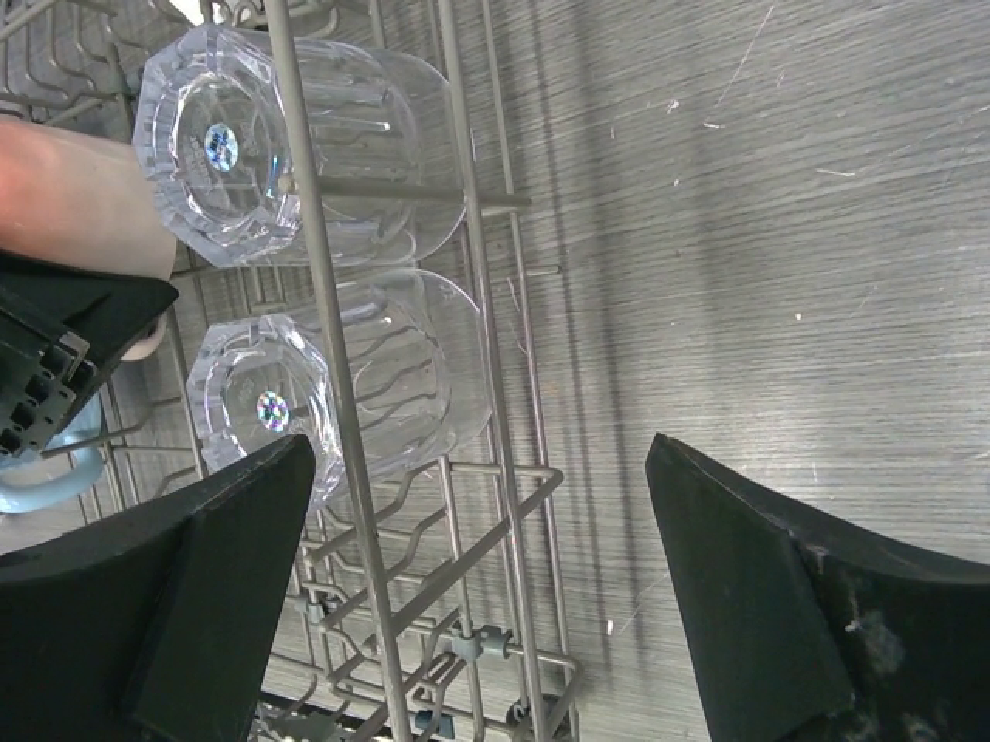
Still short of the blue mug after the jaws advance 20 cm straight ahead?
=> nope
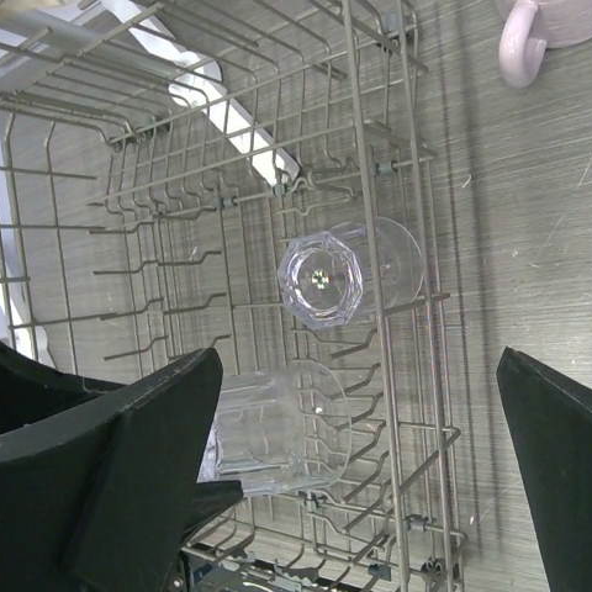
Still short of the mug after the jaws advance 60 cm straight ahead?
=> nope
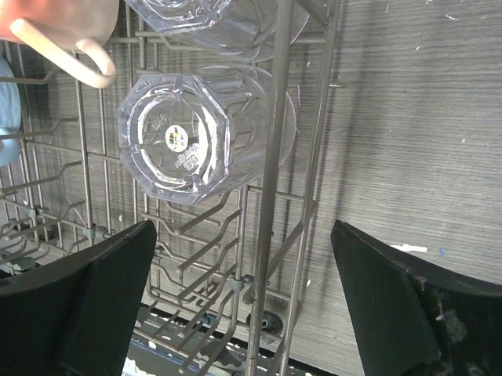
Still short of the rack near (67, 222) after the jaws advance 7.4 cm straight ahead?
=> yep
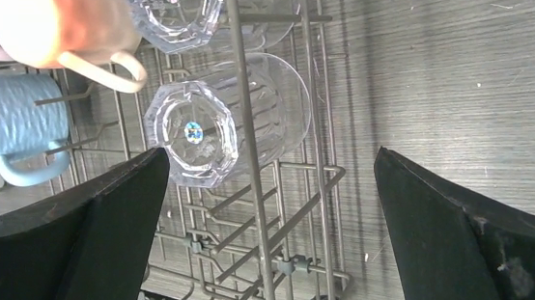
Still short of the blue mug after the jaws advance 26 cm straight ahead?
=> nope
